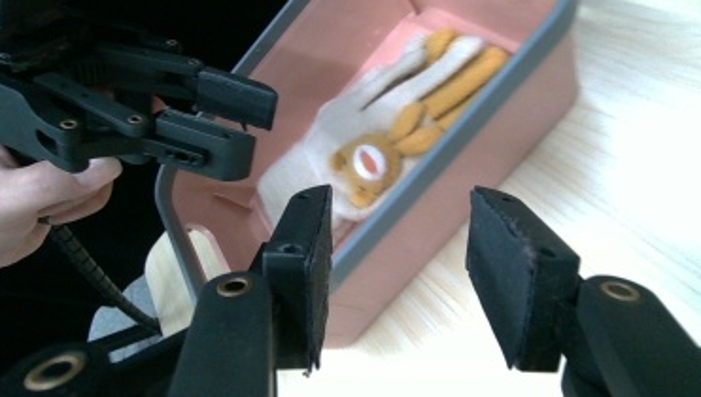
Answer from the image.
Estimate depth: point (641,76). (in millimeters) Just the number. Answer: 232
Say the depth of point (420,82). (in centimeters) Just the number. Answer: 28.0
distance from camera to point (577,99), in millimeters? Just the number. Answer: 248
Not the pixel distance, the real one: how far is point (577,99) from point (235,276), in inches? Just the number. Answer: 9.9
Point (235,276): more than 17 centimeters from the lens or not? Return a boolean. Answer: false
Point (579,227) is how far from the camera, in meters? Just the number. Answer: 0.224
